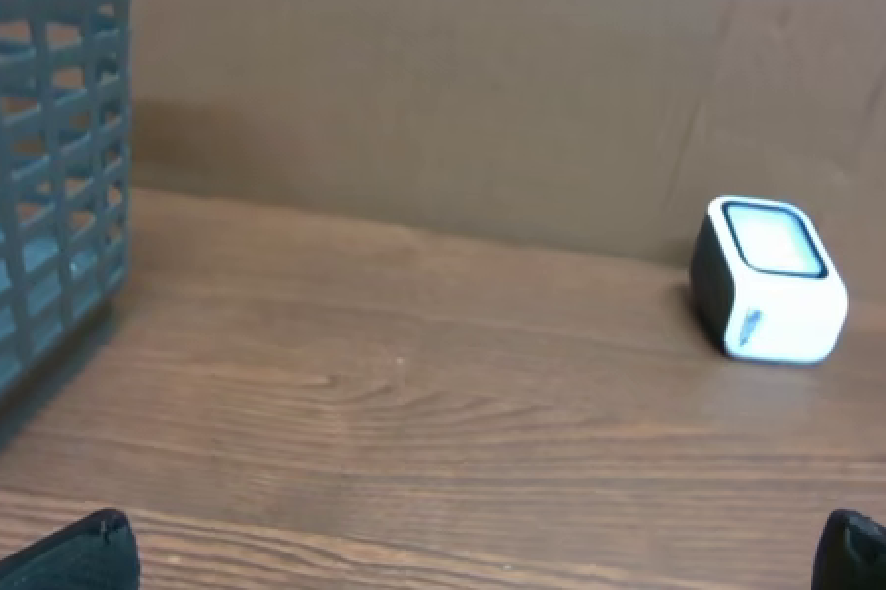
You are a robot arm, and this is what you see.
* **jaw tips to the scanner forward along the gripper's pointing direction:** 36.1 centimetres
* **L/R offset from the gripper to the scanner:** right by 22.1 centimetres
